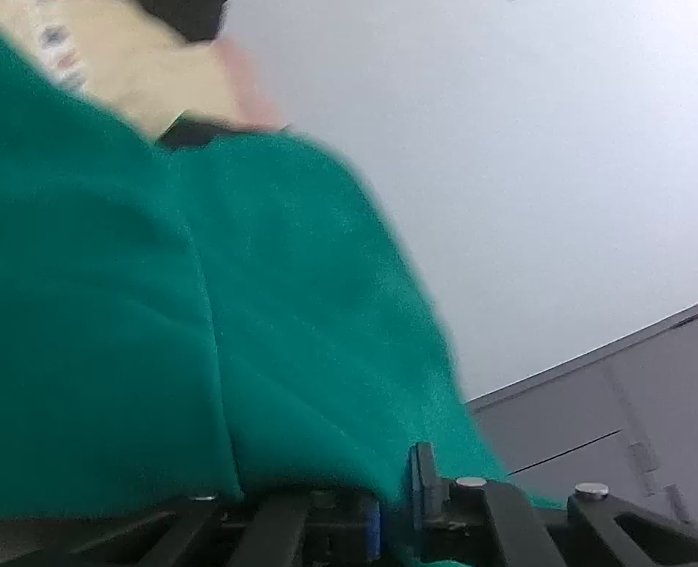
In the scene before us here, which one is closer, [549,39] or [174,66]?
[174,66]

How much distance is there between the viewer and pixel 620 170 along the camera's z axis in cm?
158.9

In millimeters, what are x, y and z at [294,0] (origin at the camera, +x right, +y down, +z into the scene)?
(-167, -795, 1399)

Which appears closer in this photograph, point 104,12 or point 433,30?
point 104,12

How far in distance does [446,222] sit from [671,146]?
799 mm

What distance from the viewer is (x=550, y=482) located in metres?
1.595

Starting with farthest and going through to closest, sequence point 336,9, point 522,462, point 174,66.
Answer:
1. point 522,462
2. point 336,9
3. point 174,66

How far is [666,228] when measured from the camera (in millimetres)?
1672

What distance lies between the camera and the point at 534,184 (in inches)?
64.39

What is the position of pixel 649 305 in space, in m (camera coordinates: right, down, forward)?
(1.103, 0.065, 1.821)

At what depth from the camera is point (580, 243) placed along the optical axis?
1.721m

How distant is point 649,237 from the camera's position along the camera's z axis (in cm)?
169.4

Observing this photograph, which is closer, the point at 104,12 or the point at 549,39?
the point at 104,12

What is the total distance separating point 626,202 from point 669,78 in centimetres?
44.5

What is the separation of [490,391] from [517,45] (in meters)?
1.260

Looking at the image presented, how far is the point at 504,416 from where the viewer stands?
193.1 cm

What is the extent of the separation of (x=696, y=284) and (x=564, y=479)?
0.908 m

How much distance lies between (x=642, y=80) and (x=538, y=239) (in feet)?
2.074

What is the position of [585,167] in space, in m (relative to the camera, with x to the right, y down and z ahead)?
(0.735, -0.379, 1.595)

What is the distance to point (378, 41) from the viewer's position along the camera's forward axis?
4.769 ft

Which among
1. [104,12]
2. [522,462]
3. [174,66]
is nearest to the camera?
[104,12]

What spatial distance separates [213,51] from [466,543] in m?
0.566

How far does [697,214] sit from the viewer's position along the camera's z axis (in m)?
1.637
